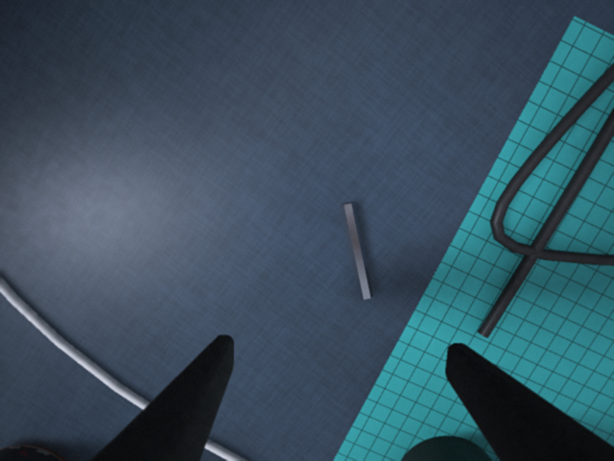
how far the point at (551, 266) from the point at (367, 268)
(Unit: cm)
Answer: 9.7 cm
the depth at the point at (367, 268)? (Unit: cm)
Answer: 17.0 cm
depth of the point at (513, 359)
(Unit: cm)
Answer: 17.6 cm
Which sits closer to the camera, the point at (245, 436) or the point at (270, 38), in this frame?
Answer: the point at (270, 38)
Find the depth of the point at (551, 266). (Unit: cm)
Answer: 16.7 cm
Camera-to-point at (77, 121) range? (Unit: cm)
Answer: 16.3 cm
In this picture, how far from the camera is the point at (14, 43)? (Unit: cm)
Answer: 15.8 cm
